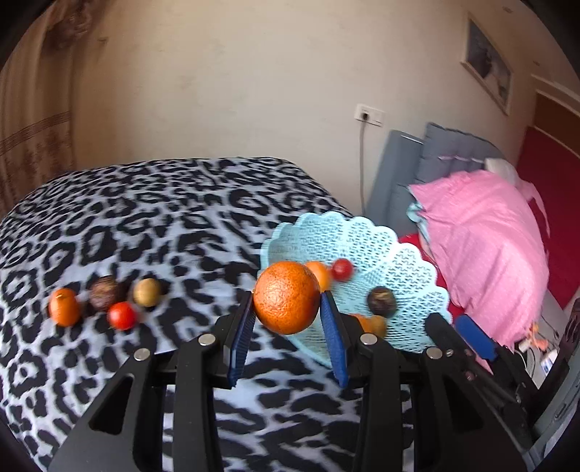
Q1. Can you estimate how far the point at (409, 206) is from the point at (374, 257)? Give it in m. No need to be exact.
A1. 0.96

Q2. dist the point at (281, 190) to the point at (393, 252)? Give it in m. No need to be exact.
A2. 0.24

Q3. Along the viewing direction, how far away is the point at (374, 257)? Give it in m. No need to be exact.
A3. 0.29

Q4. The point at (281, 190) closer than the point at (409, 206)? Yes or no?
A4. yes

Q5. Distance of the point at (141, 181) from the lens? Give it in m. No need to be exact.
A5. 0.37

